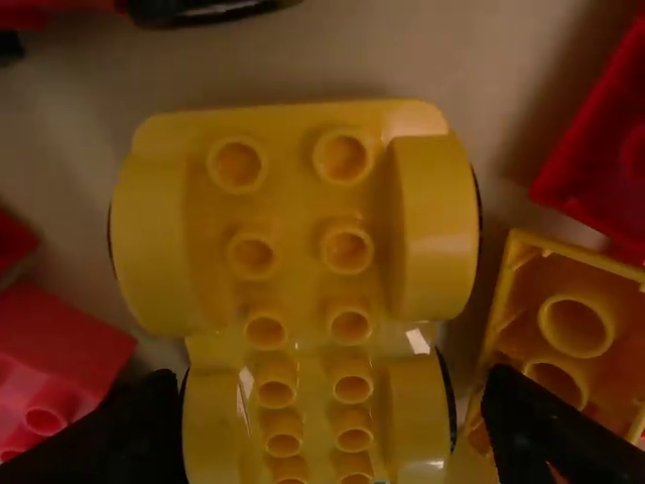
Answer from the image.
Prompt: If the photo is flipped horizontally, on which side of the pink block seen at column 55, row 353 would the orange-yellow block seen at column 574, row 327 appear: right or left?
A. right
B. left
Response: B

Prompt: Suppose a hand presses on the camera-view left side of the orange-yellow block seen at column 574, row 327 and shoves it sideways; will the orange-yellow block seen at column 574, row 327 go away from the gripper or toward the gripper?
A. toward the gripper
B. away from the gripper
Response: B

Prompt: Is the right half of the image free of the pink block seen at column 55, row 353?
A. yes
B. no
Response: A

